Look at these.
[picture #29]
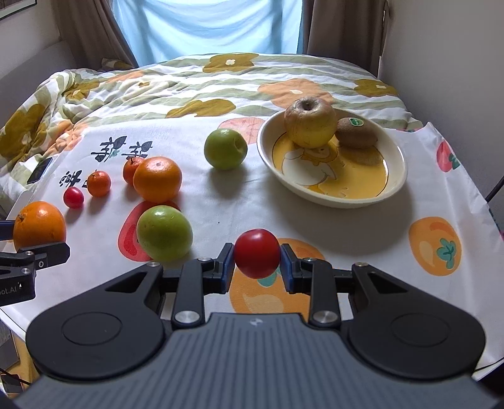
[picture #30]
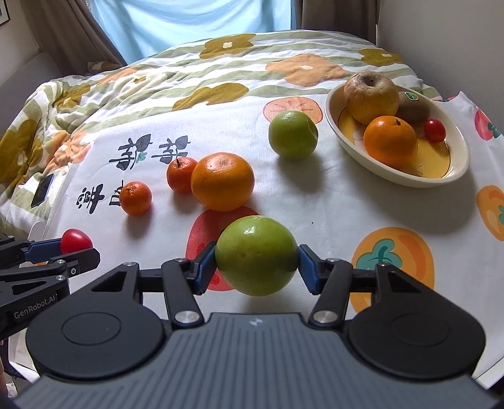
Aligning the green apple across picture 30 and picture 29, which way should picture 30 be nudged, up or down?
up

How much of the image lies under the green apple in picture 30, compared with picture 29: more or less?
less

